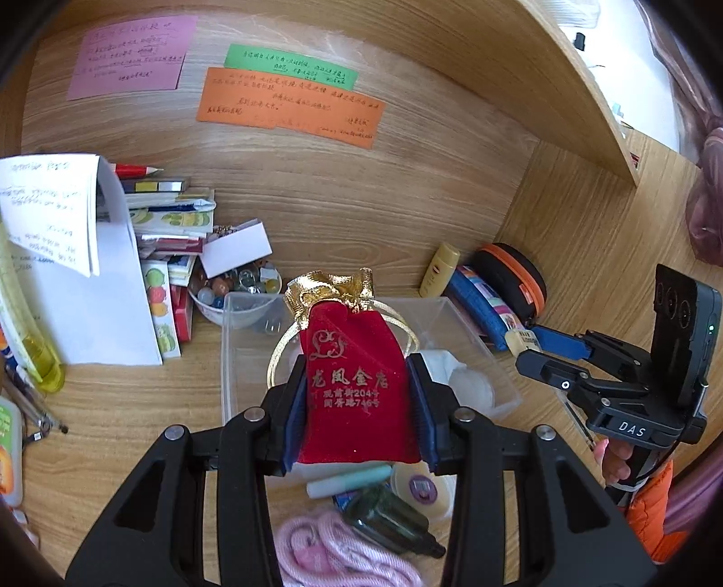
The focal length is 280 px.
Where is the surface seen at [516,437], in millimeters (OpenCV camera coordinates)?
(49, 46, 68)

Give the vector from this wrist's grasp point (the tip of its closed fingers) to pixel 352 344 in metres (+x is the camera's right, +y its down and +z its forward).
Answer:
(-0.003, -0.015, -0.028)

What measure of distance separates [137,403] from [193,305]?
14.6 cm

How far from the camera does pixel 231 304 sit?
23.1cm

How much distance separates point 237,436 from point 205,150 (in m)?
0.287

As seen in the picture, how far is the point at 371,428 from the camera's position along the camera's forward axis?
8.8 centimetres

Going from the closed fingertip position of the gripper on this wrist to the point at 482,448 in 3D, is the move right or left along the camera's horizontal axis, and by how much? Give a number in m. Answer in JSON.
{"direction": "right", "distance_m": 0.033}

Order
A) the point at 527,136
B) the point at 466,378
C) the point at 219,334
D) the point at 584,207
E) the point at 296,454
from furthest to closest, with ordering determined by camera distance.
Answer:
1. the point at 527,136
2. the point at 584,207
3. the point at 219,334
4. the point at 466,378
5. the point at 296,454

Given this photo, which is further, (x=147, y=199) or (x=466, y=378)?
(x=466, y=378)

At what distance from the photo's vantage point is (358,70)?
0.781 ft

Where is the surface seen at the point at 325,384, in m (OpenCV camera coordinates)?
(-0.012, 0.033, 0.093)

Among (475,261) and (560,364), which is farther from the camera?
(475,261)

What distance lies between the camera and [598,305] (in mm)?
317

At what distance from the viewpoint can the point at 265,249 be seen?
0.261m

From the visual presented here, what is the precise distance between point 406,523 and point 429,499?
32mm

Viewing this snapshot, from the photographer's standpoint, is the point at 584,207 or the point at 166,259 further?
the point at 584,207

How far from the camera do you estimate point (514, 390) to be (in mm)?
230

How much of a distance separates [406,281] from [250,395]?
1.079 feet

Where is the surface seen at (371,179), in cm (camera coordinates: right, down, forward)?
(1.3, -14.5, 34.1)

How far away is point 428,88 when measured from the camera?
0.910ft

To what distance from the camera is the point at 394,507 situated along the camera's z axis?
0.474 feet

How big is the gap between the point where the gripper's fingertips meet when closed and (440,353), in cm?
15.4

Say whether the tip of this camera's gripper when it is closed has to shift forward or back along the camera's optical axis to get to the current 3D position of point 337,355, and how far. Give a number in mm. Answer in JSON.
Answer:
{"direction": "back", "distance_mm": 31}

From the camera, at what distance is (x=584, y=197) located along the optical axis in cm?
32.5

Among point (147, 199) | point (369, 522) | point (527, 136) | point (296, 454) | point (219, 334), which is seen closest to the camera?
point (296, 454)

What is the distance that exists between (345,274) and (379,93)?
26.0 centimetres

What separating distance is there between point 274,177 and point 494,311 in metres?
0.354
